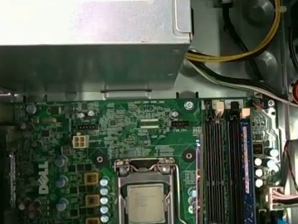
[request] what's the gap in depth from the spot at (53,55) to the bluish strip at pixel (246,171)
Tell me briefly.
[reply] I'd say 9.8 cm.
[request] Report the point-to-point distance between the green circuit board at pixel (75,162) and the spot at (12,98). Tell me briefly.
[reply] About 7.4 cm apart.
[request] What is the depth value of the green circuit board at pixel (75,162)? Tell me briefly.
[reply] Approximately 28.1 cm.
